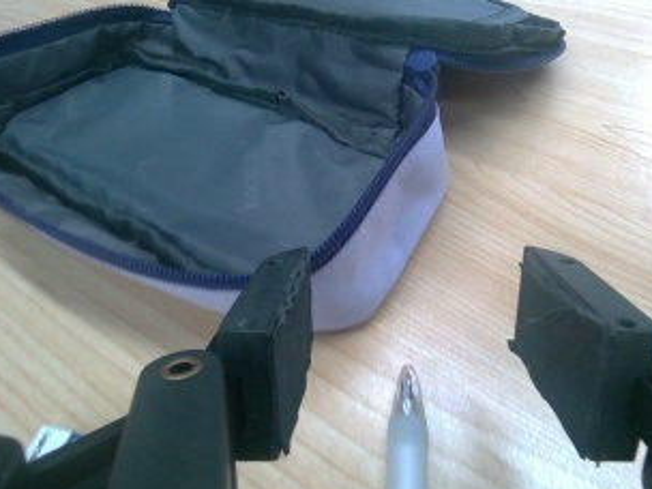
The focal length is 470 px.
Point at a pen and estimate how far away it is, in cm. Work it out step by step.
Pixel: (406, 451)
Edges: (387, 439), (427, 439)
Size in the image = 427 - 387 = 40 px
Physical size ≈ 1.1 cm
Depth = focal length × physical size / size in the image = 470 × 1.1 / 40 = 12.9 cm
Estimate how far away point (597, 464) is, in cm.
12.9
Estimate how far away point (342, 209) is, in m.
0.18
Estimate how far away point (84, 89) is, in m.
0.24
